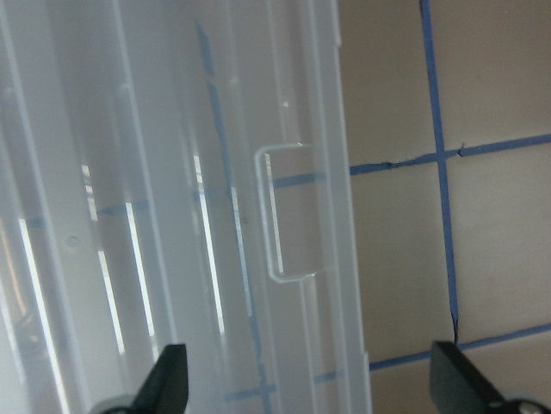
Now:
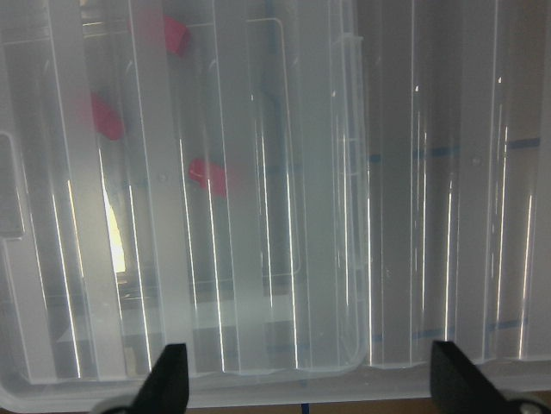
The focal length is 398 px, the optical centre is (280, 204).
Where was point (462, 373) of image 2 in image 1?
on the gripper
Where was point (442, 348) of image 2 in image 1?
on the gripper
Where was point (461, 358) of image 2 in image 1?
on the gripper
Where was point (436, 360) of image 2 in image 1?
on the gripper
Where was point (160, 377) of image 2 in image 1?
on the gripper
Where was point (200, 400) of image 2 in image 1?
out of view
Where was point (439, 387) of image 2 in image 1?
on the gripper
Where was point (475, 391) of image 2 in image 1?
on the gripper
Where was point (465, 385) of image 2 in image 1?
on the gripper
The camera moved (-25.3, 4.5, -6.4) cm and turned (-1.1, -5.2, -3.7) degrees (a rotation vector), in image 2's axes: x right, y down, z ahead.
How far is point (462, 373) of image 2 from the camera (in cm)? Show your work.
In image 1: it moves with the camera, so can't triangulate
Depth by eye ≈ 12.1 cm
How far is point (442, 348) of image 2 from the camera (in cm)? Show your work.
In image 1: it moves with the camera, so can't triangulate
Depth by eye ≈ 13.8 cm
